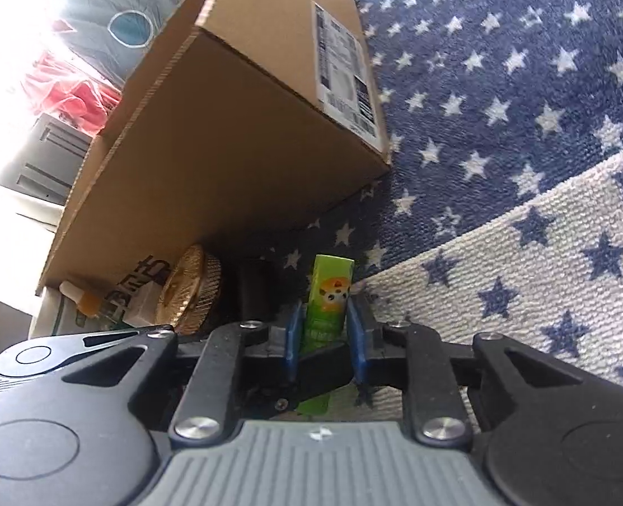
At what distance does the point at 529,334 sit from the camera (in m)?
0.125

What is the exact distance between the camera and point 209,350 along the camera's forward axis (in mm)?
89

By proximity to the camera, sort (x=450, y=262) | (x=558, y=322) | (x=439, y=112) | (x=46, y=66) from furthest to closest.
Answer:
(x=46, y=66), (x=439, y=112), (x=450, y=262), (x=558, y=322)

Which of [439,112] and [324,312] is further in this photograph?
[439,112]

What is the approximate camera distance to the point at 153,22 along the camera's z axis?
171.5 centimetres

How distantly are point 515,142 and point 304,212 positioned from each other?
12.5 centimetres

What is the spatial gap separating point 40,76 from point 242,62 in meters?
2.398

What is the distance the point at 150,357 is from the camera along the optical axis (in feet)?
0.265

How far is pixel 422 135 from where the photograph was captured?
206mm

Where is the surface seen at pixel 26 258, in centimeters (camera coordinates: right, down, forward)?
(-89.7, 4.2, 110.4)

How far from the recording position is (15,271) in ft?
3.459

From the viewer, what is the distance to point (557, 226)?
12.9cm

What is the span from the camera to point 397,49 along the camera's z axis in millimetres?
255

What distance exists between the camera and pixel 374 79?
26.0cm

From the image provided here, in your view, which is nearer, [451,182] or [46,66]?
[451,182]

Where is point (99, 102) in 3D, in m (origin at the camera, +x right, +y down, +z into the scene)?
(-1.230, -0.834, 2.088)

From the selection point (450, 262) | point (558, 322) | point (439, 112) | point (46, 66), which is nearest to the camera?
point (558, 322)

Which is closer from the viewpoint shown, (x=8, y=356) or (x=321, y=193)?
(x=8, y=356)

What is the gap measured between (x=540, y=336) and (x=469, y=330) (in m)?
0.028

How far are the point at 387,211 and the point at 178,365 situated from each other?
14.0 centimetres

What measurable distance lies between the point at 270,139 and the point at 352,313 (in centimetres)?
10.1

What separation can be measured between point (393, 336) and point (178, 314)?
0.501ft

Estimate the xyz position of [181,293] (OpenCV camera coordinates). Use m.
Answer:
(-0.072, 0.024, 0.227)
